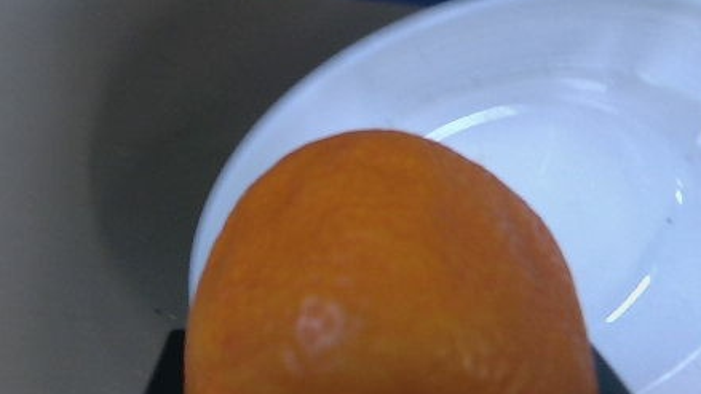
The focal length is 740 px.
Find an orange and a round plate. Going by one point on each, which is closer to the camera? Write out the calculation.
Orange: pixel (388, 345), depth ≈ 11.0 cm
Round plate: pixel (644, 110), depth ≈ 23.9 cm
Depths: 11.0 < 23.9
Closer to the camera: orange
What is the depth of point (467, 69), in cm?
21.6
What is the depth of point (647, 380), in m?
0.298
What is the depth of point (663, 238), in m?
0.277
